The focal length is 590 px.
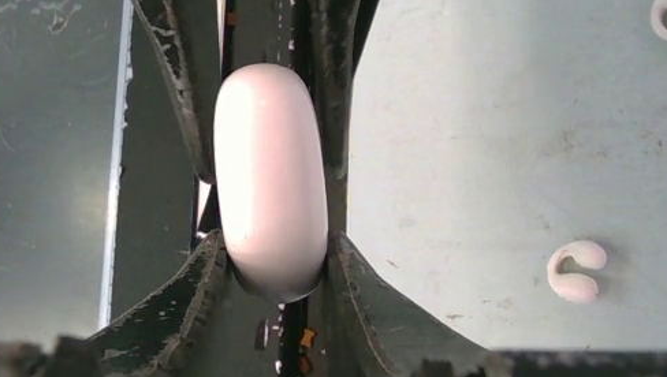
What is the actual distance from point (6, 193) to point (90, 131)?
0.286ft

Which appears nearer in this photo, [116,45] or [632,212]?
[632,212]

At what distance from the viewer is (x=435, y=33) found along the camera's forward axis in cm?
31.2

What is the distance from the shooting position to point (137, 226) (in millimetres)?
361

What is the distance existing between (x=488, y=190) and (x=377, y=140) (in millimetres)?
63

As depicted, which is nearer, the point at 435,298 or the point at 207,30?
the point at 207,30

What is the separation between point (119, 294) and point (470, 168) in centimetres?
22.4

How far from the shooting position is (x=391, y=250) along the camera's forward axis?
1.010 ft

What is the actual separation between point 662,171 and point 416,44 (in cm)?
13.0

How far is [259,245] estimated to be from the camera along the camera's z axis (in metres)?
0.118

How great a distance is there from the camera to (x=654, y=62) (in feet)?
0.903

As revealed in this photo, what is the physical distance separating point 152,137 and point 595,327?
0.265 metres

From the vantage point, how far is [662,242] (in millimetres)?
267

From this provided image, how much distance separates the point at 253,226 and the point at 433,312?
198mm

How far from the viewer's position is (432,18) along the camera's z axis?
12.36 inches

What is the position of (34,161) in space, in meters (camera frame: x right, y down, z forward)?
(-0.213, -0.019, 0.400)

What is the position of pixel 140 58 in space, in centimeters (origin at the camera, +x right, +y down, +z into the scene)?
(-12.8, -8.6, 37.5)

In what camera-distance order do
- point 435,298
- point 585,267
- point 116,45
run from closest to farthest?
point 585,267 → point 435,298 → point 116,45

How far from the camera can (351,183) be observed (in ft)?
1.049

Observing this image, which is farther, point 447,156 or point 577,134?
point 447,156

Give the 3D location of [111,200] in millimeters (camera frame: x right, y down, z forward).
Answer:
(-145, 8, 371)

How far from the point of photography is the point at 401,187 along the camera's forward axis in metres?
0.310

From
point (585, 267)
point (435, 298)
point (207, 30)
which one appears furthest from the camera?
point (435, 298)
